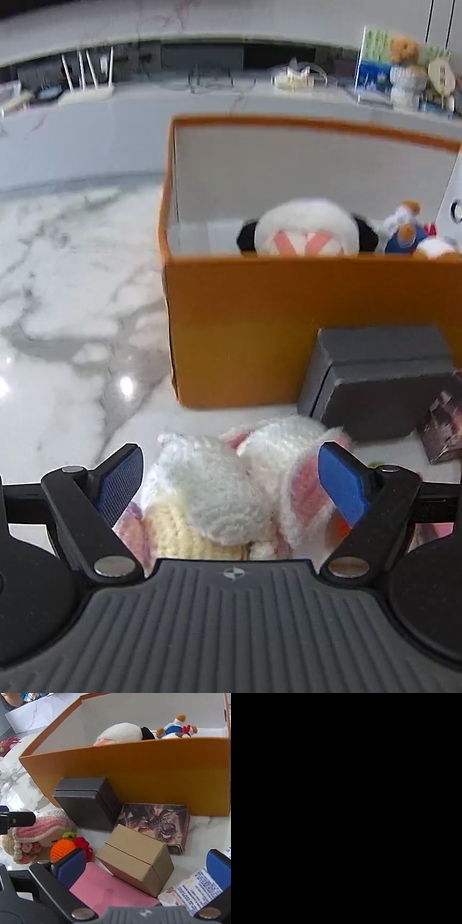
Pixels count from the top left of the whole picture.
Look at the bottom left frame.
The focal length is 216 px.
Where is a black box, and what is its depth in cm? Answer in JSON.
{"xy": [87, 802], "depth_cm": 24.8}
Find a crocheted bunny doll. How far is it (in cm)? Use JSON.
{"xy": [36, 836], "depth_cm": 25.0}
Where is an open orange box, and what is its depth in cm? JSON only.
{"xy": [139, 776], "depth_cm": 24.1}
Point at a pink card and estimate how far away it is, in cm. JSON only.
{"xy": [108, 891], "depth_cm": 20.6}
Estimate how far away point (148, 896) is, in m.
0.207
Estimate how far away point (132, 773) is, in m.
0.240
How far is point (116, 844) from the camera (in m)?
0.203
